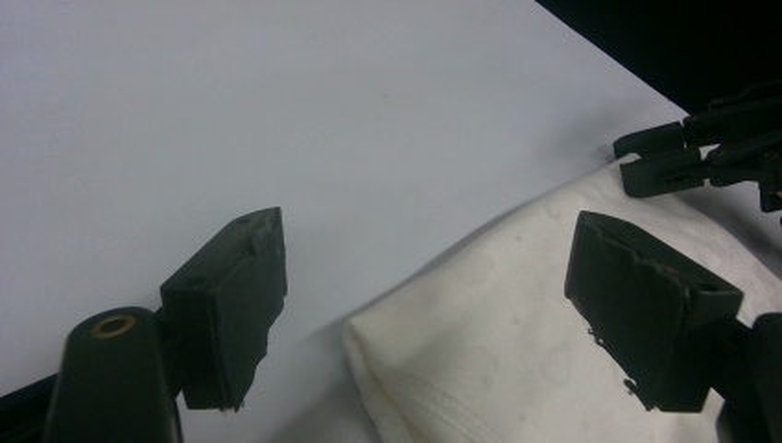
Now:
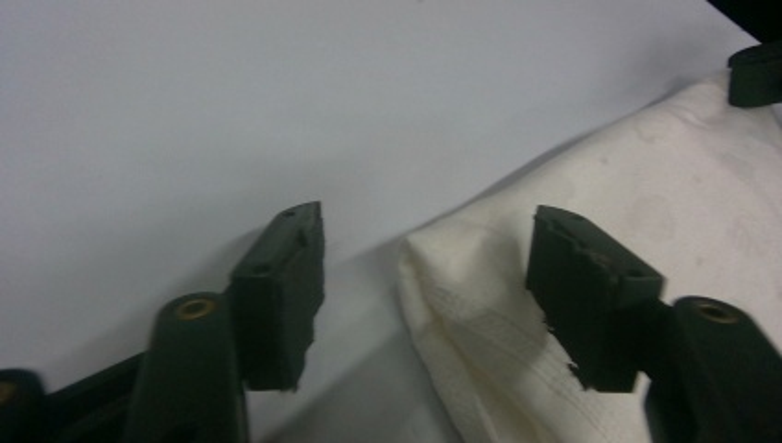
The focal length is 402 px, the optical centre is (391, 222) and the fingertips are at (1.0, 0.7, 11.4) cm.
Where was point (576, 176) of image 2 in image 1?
[495, 253]
